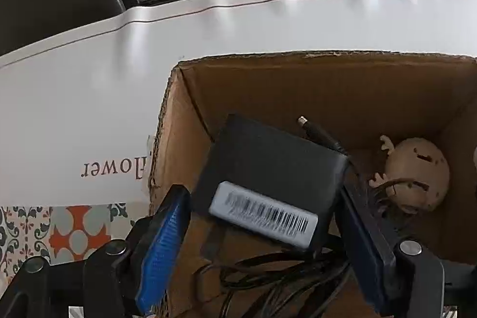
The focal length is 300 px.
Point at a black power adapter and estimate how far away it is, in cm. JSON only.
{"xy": [269, 182], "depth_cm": 10.2}
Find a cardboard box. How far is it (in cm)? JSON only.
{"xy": [447, 99], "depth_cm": 20.4}
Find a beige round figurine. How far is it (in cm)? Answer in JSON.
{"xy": [417, 165], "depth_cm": 23.7}
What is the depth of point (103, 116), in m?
0.340
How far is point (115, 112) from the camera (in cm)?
34.2
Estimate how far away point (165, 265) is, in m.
0.080
